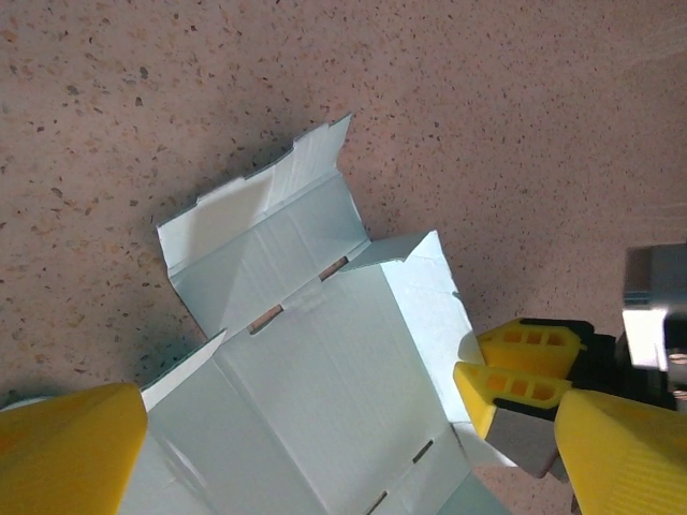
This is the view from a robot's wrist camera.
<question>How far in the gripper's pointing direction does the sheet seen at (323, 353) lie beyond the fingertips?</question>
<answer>roughly 11.0 cm</answer>
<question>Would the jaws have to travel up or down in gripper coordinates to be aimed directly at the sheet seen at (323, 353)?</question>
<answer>down</answer>
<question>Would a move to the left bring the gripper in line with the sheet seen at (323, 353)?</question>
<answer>yes</answer>
